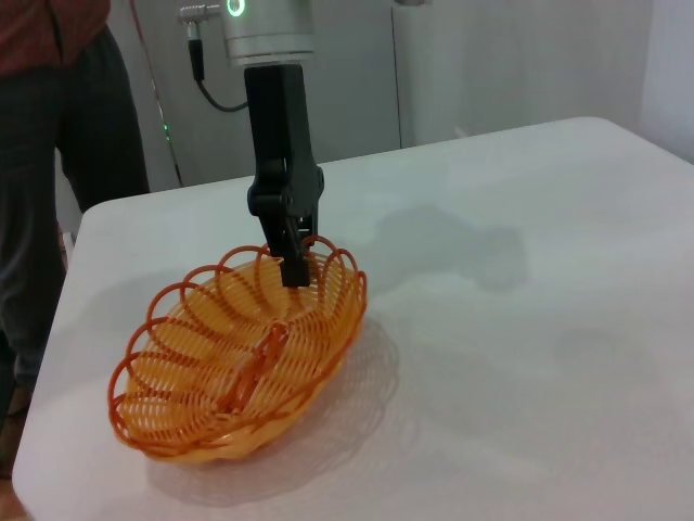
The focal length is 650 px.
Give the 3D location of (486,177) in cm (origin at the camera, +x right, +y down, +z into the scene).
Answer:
(13.8, -8.9, 68.8)

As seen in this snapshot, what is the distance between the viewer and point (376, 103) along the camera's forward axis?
2058mm

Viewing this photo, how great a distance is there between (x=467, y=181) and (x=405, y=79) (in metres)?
1.375

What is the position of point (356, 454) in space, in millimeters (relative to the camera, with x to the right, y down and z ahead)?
(1, 111, 380)

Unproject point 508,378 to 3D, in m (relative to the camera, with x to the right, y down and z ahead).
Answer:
(0.099, 0.075, 0.425)

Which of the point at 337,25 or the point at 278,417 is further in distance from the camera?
the point at 337,25

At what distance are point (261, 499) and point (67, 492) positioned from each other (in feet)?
0.367

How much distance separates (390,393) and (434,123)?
1.471m

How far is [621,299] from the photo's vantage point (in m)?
0.489

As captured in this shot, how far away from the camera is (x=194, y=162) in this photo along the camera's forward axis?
2033 millimetres

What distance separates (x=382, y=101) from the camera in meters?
2.059

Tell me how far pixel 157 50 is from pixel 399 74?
0.705 metres

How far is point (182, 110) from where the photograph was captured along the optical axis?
193.7 cm

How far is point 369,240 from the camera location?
59.3 centimetres

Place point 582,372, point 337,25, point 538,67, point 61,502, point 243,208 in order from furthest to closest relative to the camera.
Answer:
point 337,25, point 538,67, point 243,208, point 582,372, point 61,502

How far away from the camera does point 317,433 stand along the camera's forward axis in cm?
39.6

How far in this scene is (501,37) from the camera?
129.2 cm

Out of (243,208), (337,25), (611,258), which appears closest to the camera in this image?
(611,258)

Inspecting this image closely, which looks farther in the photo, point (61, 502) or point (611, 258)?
point (611, 258)

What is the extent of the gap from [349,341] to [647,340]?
8.03 inches

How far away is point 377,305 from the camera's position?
50.5 centimetres

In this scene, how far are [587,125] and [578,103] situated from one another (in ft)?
0.981
